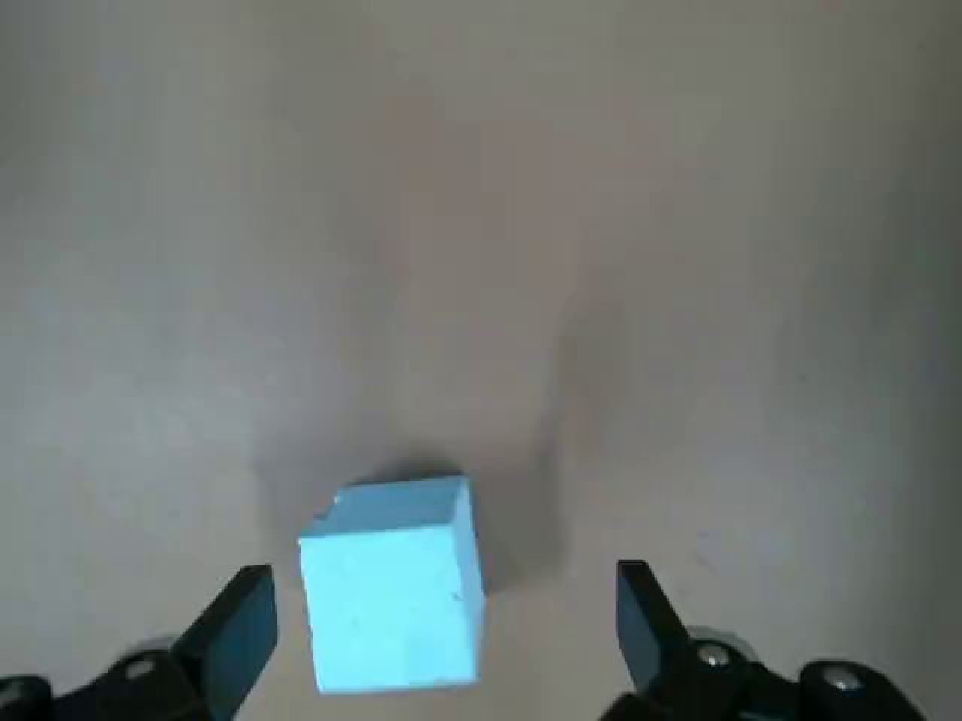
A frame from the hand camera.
Would the gripper still be short of the blue block after advancing 29 millimeters in the direction it points? Answer: yes
gripper has to go right for the blue block? Answer: no
